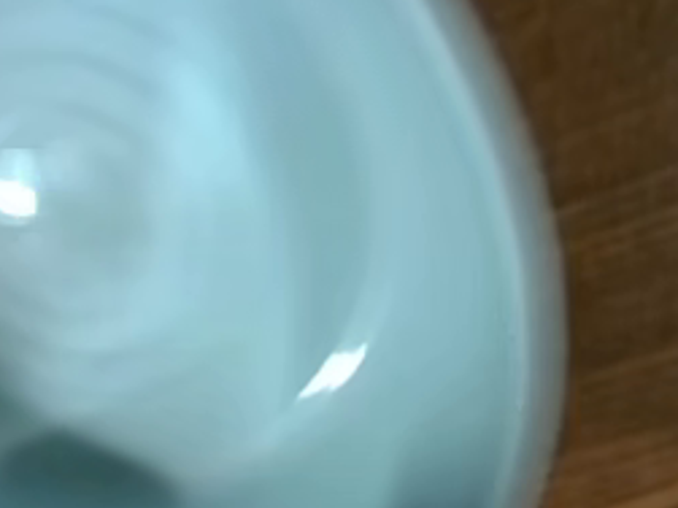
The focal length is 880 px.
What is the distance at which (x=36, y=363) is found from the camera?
13.3cm

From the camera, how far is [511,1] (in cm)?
11.0

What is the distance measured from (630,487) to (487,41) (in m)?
0.072

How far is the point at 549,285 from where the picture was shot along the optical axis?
12.2 centimetres

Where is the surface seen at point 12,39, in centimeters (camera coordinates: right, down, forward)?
(-4.1, -2.7, 11.5)

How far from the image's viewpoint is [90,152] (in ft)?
0.392

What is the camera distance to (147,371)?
0.130 m

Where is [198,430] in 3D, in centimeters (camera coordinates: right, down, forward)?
(-2.1, 2.7, 13.2)

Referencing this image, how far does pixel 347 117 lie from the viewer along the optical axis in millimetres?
112

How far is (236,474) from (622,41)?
81 millimetres

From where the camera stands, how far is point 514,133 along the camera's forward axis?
115mm

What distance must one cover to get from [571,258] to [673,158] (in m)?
0.019

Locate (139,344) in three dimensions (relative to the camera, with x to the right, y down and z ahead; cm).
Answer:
(-2.9, 1.3, 12.9)

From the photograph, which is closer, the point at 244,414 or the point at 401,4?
the point at 401,4

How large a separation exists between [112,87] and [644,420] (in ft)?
0.292

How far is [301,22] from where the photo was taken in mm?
108

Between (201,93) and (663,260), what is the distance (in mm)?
66

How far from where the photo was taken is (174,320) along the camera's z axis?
0.127 meters

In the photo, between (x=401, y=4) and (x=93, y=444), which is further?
(x=93, y=444)

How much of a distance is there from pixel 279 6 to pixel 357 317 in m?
0.042
